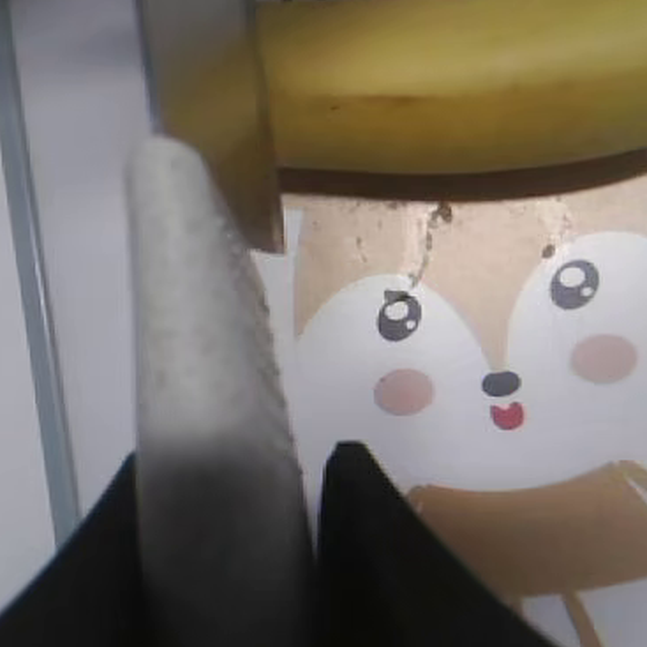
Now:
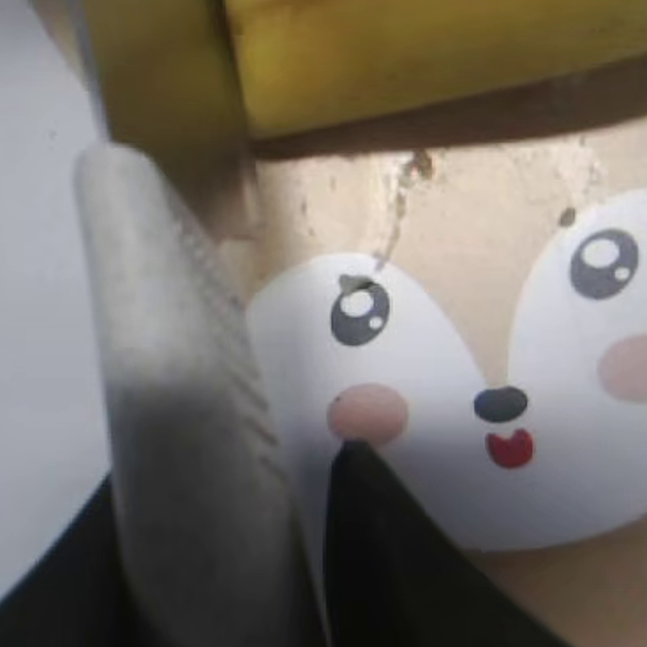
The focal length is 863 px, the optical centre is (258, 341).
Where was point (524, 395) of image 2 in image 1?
[517, 377]
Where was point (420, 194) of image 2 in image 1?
[443, 233]
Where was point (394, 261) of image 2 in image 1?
[424, 281]
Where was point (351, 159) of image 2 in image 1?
[393, 208]
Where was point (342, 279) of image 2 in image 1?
[386, 293]
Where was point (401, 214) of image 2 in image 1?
[429, 247]
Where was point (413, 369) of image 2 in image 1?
[437, 358]
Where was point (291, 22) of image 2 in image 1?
[360, 116]
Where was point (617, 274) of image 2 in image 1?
[584, 291]
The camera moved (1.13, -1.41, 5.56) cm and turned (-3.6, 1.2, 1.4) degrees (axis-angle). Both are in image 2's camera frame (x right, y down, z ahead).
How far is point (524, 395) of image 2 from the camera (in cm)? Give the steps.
In image 1: (517, 377)
Lens distortion: small
Without the rotation = (517, 377) rotated by (3.6, -1.2, -1.4) degrees = (497, 317)
Shift in y = 317 - 395 = -78 px
Pixels from centre = 317 - 341 = -24 px
Depth = (focal length · move down - pixels from centre · move ahead) / shift = (863 · (-1.41) - (-24) · 5.56) / (-78) = (-1216.83 - (-133.44)) / (-78) = -1083.39 / (-78) = 13.9 cm
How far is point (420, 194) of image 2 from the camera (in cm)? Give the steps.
In image 1: (443, 233)
Lens distortion: small
Without the rotation = (443, 233) rotated by (3.6, -1.2, -1.4) degrees = (423, 174)
Shift in y = 174 - 194 = -20 px
Pixels from centre = 174 - 341 = -167 px
Depth = (focal length · move down - pixels from centre · move ahead) / shift = (863 · (-1.41) - (-167) · 5.56) / (-20) = (-1216.83 - (-928.52)) / (-20) = -288.31 / (-20) = 14.4 cm
